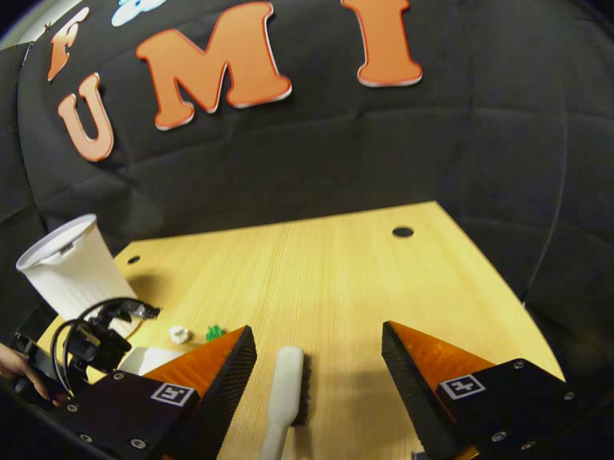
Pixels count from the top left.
the surface at x=361, y=364 to the broom seen at x=281, y=404 depth separation (centimetres): 6.8
depth reading for the white wad seen at x=178, y=334 (centimetres): 37.0
the white wad seen at x=178, y=334 to the broom seen at x=281, y=404 straight line (centimetres): 23.7
